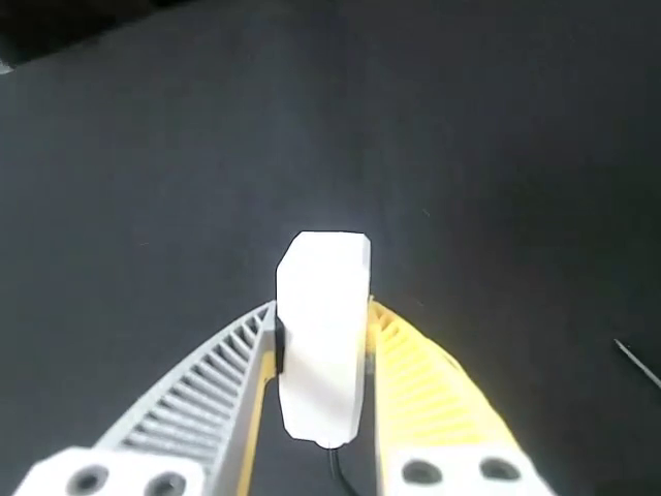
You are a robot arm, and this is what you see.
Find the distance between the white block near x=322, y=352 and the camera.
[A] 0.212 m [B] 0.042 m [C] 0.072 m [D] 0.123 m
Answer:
[D]
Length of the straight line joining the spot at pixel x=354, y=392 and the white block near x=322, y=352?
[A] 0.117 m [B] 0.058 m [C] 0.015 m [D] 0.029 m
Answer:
[C]
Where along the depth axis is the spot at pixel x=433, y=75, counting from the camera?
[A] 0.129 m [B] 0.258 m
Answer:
[B]
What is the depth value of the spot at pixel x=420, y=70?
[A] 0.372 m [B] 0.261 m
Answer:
[B]
